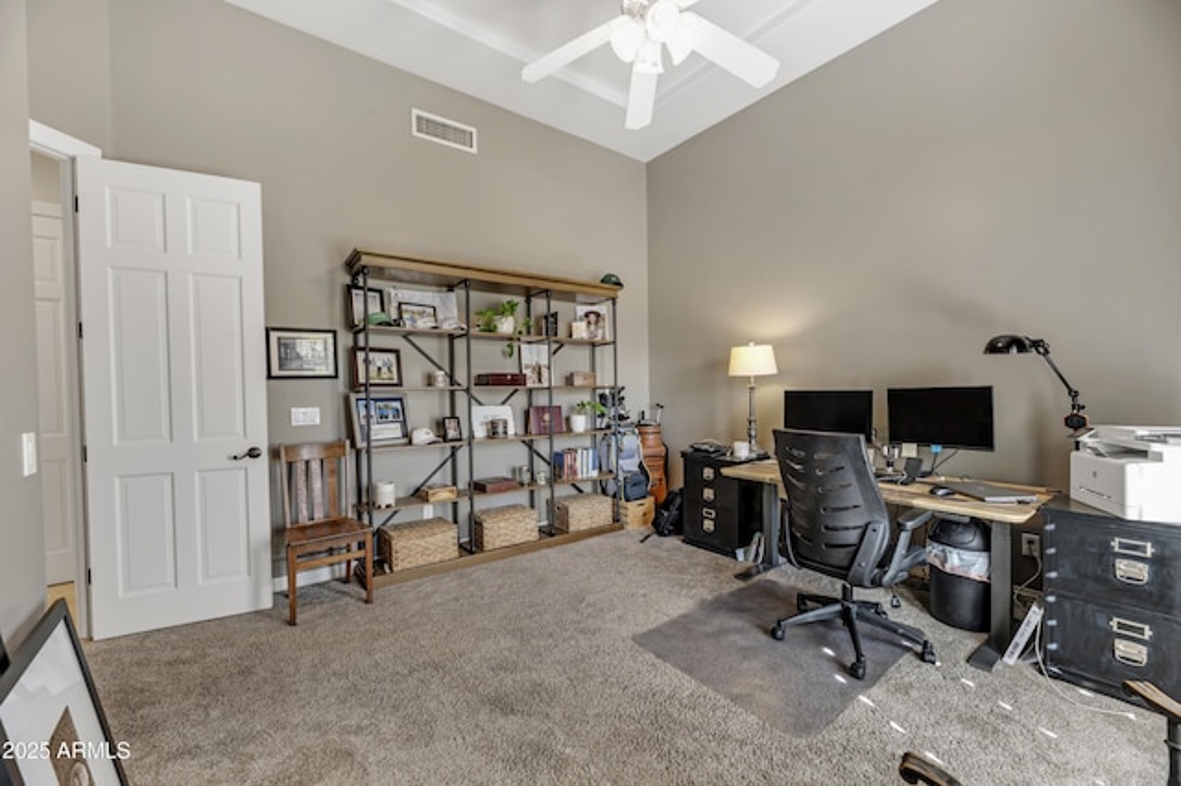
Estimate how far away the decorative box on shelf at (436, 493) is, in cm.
362.9
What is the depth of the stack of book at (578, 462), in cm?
432.8
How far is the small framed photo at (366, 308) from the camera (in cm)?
343.6
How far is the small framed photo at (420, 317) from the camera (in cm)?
364.6
